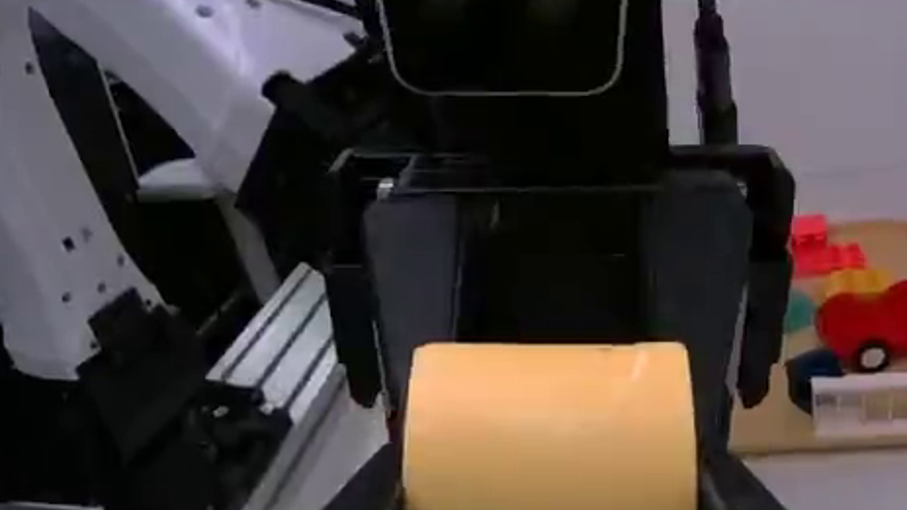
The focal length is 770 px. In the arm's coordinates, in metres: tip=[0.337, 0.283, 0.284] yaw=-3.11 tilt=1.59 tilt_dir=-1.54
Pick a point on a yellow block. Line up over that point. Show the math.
Yellow block: at (552, 454)
Going straight down, the gripper lands at: (557, 481)
Error right in the picture ≈ 0.003 m
Error up in the picture ≈ -0.009 m (measured parallel to the ground, though from here the point appears above the landing spot)
Picture right, in the arm's axes = (cos(yaw), sin(yaw)) = (cos(-3.11), sin(-3.11)) = (-1.000, -0.032)
Picture up, in the arm's axes = (-sin(yaw), cos(yaw)) = (0.032, -1.000)
Move = error right * picture right + error up * picture up = 0.003 * (-1.000, -0.032) + (-0.009) * (0.032, -1.000) = (-0.003, 0.009) m
Goal = tip + move = (0.337, 0.283) + (-0.003, 0.009) = (0.334, 0.292) m
Length of the move = sqrt((-0.003)^2 + 0.009^2) = 0.009 m
Lined up before the move (within 0.02 m)? 0.009 < 0.02, so yes
